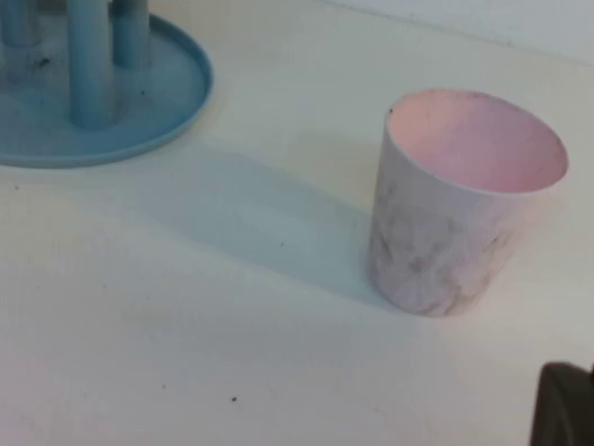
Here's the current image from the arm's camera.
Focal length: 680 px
nearer the camera? the pink cup near x=463, y=202 or the point at x=104, y=82
pink cup near x=463, y=202
distance the pink cup near x=463, y=202 and the stand near x=174, y=100
In centimetres, please.
23.0
The point at x=582, y=217 or the point at x=213, y=37: which one is farther away from the camera?
point at x=213, y=37
How far away does the stand near x=174, y=100 sit from the point where this was shot? In centimetres, please.
43.9
The point at x=388, y=196: less than 40 centimetres from camera? (Y/N)
Y.
Of the point at x=560, y=340 and the point at x=220, y=397, which is a longer way from the camera?
point at x=560, y=340
What is the direct line distance between the point at x=405, y=341 and the point at x=213, y=37? In centimetres, please.
28.9
